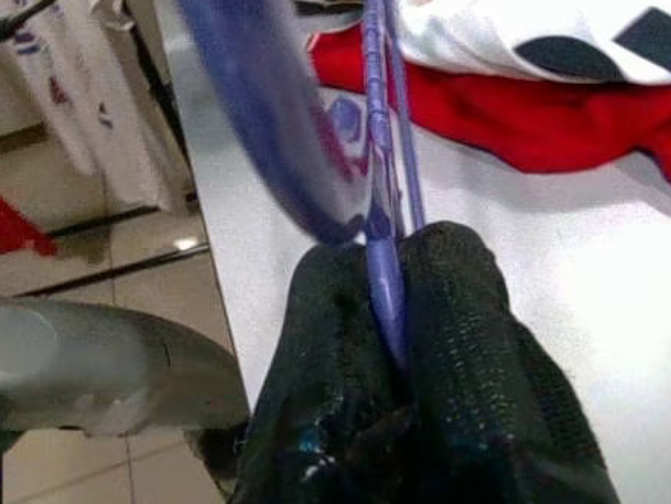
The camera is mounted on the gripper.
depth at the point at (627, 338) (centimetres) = 26.3
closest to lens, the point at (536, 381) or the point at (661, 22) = point at (536, 381)
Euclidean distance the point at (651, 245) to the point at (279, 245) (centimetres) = 18.0
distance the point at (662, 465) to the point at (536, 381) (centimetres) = 21.0
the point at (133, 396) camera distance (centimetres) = 50.1
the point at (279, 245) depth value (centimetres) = 30.2
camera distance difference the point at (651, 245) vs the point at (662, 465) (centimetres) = 5.8
